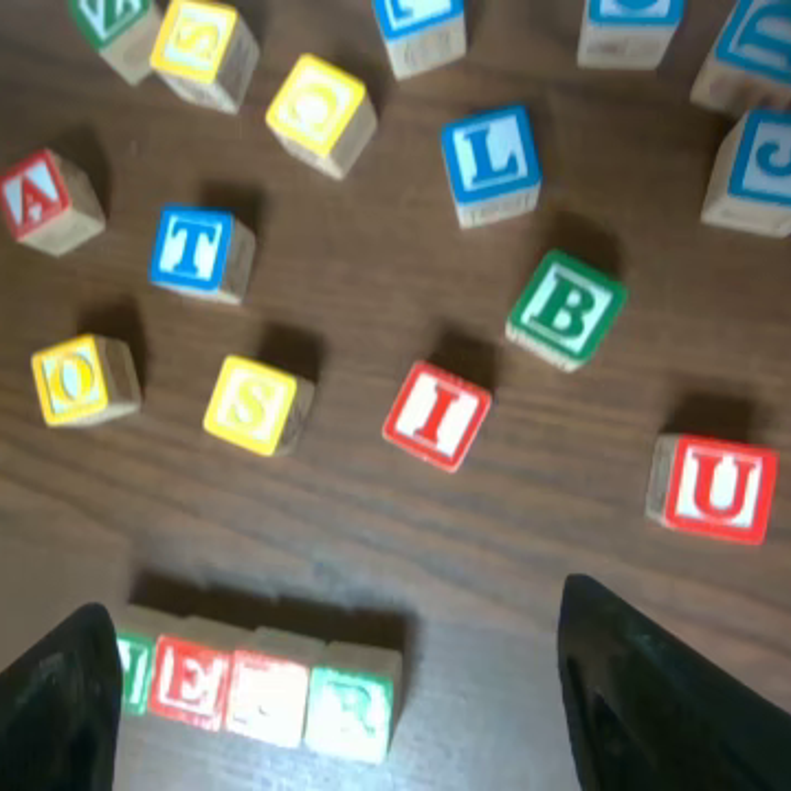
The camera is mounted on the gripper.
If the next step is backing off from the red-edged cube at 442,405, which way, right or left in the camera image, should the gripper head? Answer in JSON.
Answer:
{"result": "left"}
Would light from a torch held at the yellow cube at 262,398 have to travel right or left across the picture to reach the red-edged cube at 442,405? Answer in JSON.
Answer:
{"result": "right"}
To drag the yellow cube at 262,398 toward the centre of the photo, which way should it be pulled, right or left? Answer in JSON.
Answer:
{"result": "right"}
